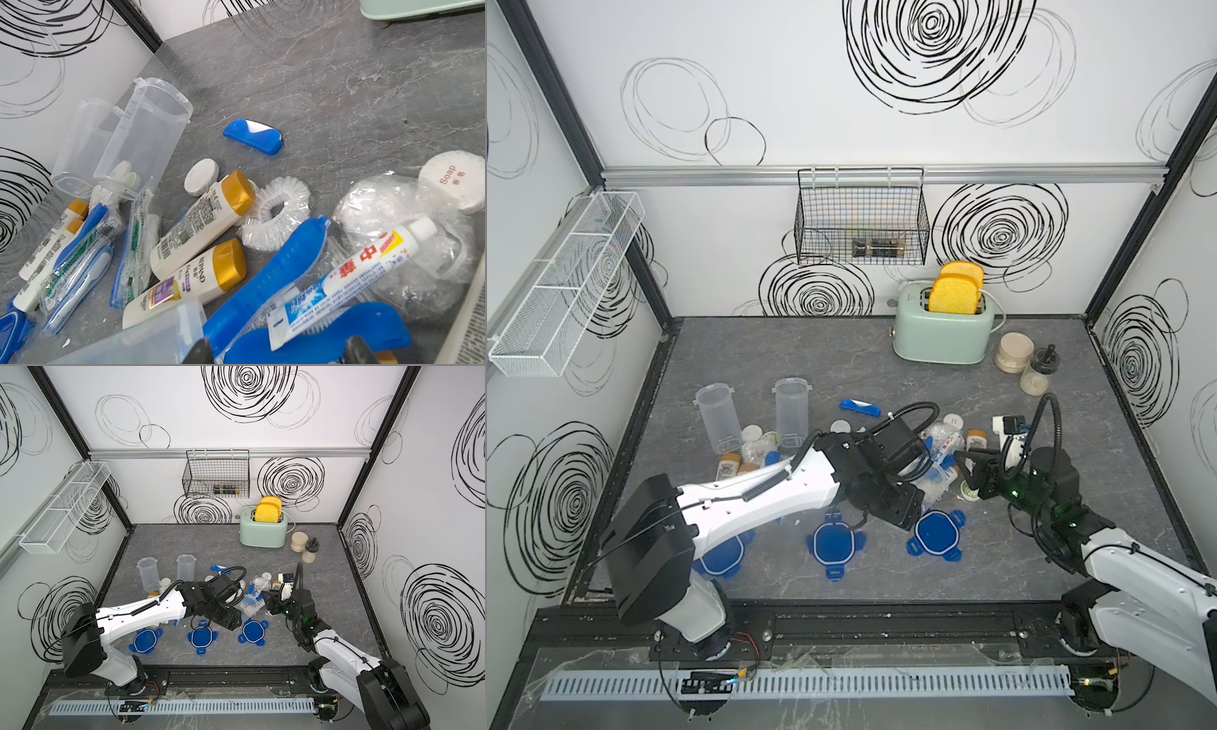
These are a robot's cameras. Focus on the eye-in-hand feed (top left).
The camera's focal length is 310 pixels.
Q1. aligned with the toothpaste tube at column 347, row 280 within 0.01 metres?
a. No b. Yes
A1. a

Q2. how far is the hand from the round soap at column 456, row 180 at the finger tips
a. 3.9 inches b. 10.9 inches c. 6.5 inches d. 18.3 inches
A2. c

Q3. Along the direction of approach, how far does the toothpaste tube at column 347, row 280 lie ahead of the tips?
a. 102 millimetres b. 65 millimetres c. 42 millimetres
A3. c

